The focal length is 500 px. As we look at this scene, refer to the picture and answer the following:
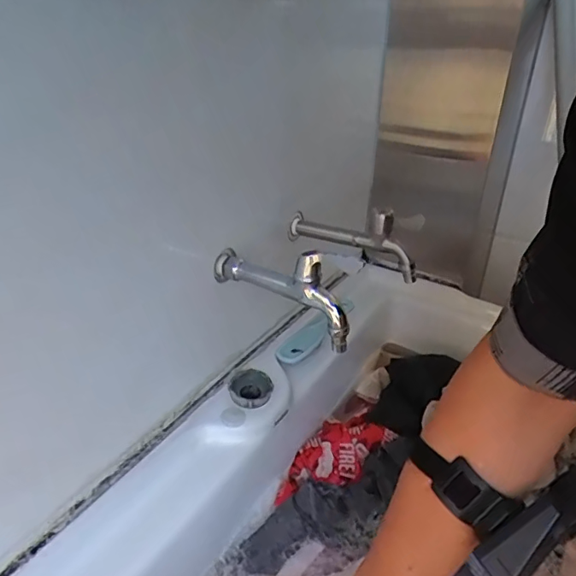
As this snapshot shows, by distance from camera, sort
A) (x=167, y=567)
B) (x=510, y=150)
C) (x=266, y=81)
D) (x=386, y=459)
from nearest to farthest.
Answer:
(x=167, y=567)
(x=266, y=81)
(x=386, y=459)
(x=510, y=150)

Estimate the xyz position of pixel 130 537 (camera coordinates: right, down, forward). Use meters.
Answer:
(-0.149, 0.236, 0.469)

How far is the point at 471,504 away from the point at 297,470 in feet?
1.01

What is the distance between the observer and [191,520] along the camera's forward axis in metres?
0.50

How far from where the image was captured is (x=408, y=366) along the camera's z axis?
2.617 ft

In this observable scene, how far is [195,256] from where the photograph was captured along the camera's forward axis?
1.867 ft

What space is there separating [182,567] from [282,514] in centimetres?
12.4

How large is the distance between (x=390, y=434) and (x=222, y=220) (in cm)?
36.6

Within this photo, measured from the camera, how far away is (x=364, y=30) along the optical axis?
71.6 cm

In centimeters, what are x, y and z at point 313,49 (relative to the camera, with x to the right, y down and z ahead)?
(3.2, -30.3, 63.1)

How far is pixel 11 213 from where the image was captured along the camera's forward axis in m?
0.35

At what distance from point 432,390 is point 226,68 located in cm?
53.6

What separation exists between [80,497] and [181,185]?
0.31 meters

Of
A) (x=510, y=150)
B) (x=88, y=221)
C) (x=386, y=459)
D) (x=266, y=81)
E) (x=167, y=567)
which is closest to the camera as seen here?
(x=88, y=221)

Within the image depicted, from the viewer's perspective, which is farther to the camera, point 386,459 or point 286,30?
point 386,459

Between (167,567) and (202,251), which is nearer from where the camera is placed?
(167,567)

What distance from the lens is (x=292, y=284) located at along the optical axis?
0.51 meters

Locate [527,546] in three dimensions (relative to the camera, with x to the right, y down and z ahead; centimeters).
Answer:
(17.0, 18.3, 35.2)

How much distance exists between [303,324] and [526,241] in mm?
534

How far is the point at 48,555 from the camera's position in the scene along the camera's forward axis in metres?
0.43

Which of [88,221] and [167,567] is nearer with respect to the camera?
[88,221]

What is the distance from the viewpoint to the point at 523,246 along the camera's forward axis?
3.268 ft

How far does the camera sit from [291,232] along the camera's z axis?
676mm
